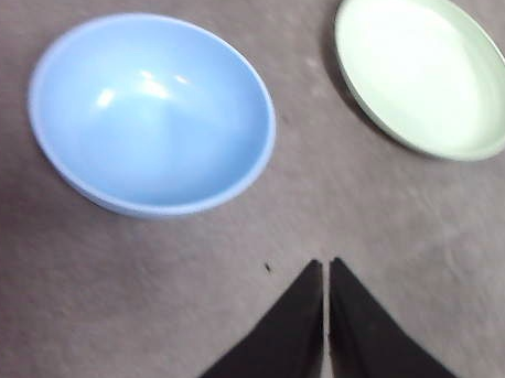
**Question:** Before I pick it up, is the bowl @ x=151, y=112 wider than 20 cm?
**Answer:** No.

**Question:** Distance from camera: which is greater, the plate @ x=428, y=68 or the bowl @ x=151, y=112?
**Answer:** The plate.

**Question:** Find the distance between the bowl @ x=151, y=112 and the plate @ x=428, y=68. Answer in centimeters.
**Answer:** 27.7 cm.

